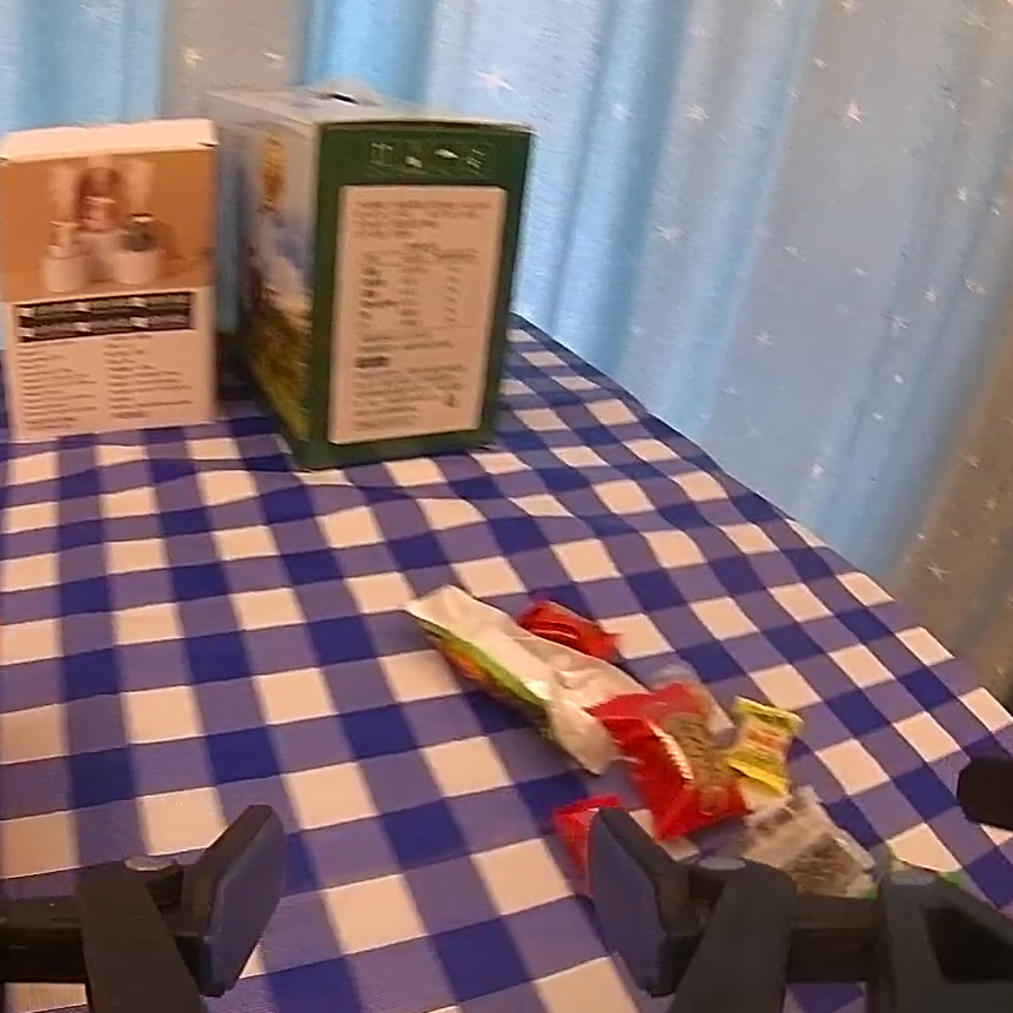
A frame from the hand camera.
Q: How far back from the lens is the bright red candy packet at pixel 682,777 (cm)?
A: 31
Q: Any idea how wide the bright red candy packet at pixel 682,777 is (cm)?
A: 3
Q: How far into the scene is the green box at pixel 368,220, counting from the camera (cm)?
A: 42
